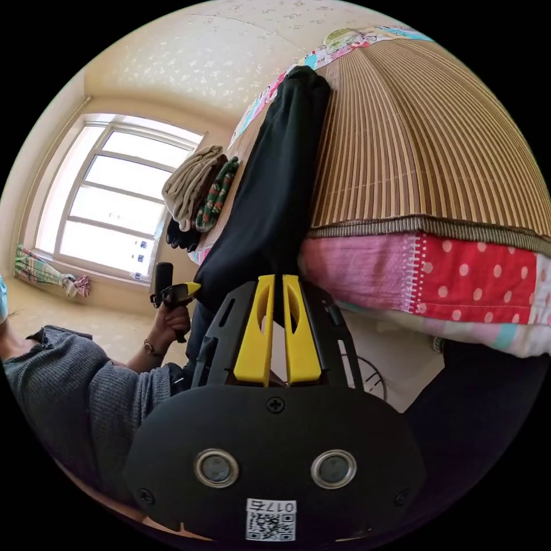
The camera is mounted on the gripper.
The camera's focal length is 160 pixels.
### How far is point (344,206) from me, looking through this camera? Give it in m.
approximately 0.126 m

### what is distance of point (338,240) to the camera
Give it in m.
approximately 0.129 m

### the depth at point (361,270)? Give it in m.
approximately 0.117 m

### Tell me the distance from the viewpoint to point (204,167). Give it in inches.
approximately 19.0 in

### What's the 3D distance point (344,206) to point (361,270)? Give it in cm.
approximately 5.8 cm

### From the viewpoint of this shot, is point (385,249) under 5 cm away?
no

